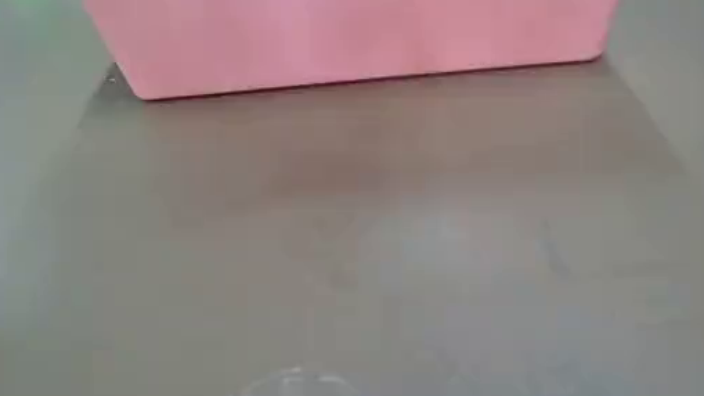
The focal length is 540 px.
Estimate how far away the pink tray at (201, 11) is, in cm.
30.8
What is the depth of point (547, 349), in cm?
19.6
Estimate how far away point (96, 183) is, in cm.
28.8
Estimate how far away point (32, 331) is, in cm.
22.0
